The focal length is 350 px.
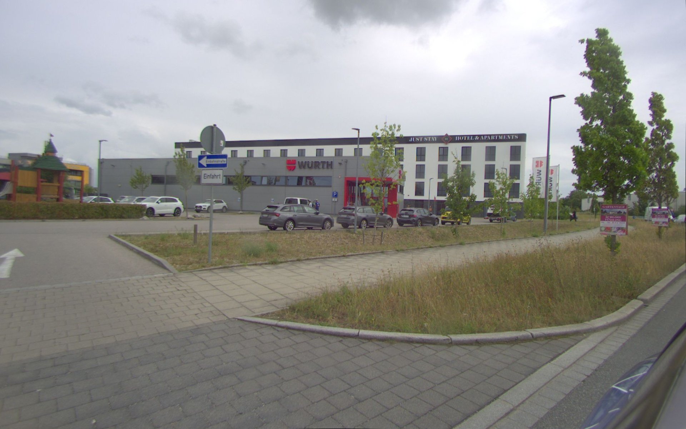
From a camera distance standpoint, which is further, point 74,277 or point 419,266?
point 419,266

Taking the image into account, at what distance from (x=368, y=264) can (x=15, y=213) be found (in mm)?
23229

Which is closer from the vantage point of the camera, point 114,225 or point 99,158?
point 114,225

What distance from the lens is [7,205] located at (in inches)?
802

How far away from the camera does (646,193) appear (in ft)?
59.2

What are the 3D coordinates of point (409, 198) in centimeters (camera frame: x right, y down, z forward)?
(1348, -221, 6754)

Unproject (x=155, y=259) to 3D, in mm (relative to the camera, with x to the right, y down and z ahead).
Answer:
(-3999, 1025, 7769)

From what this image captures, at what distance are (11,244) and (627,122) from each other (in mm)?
18460

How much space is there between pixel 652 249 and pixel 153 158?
171 feet

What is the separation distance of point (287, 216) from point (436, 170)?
5240cm

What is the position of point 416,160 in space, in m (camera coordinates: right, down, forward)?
(14.83, -9.03, 67.17)

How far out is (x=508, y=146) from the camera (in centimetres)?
6245

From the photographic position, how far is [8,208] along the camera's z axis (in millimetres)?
20367

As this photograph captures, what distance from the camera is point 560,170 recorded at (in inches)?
1556

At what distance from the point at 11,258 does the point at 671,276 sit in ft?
46.9

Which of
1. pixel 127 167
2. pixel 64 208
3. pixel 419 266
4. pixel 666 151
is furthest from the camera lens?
pixel 127 167

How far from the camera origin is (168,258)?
8040 millimetres

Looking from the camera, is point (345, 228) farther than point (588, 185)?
Yes

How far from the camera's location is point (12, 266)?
6.92 meters

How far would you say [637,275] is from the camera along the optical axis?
285 inches

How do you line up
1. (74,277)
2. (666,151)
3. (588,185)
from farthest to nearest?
(666,151), (588,185), (74,277)

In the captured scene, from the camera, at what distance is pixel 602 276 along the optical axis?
6.77 m

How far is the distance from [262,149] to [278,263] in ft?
236
